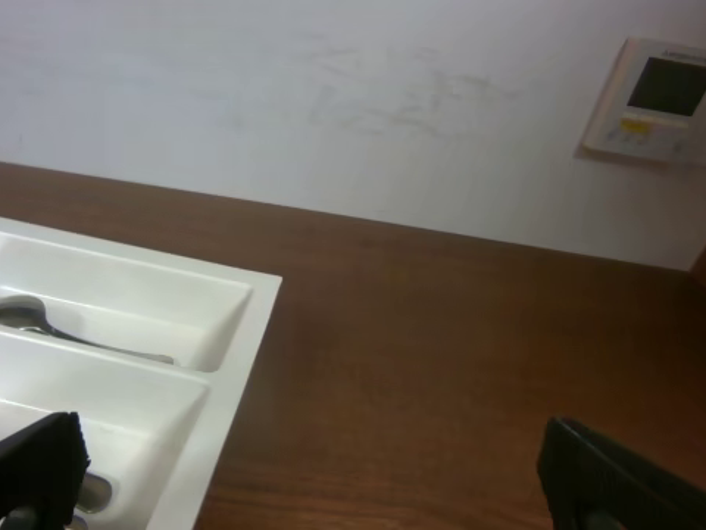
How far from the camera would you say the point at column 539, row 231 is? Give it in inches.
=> 25.9 inches from the camera.
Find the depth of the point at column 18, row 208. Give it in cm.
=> It's about 47.1 centimeters away.
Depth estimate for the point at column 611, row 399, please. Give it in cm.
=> Looks like 41.4 centimeters.
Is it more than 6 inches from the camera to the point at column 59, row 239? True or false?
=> true
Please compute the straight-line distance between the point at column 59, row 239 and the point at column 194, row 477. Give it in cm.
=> Somewhere around 24.6 centimeters.
